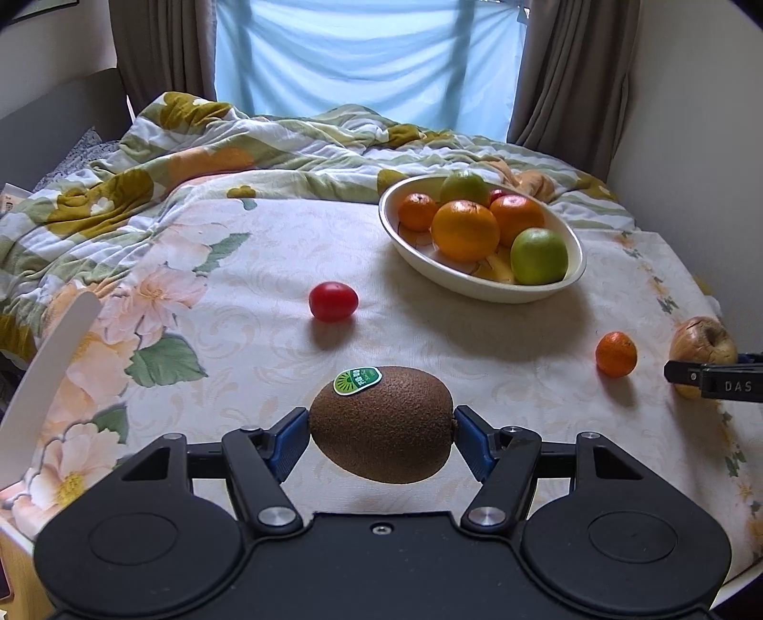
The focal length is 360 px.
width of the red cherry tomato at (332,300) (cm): 3.4
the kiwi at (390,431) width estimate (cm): 5.4
